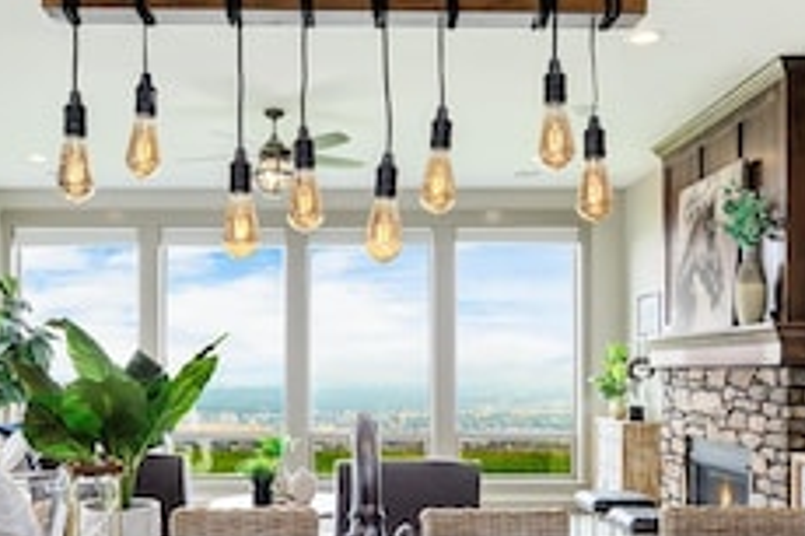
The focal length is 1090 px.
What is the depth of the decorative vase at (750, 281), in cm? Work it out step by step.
Edge pixels: (750, 246), (750, 325)
True size ≈ 39.8 cm
Size in the image = 325 − 246 = 79 px
Depth = focal length × true size ÷ size in the image = 1090 × 39.8 ÷ 79 = 549.1 cm
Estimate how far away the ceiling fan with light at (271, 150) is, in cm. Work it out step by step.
Edge pixels: (274, 106), (273, 195)
True size ≈ 39.7 cm
Size in the image = √((274 − 273)² + (195 − 106)²) = 89 px
Depth = focal length × true size ÷ size in the image = 1090 × 39.7 ÷ 89 = 486.2 cm
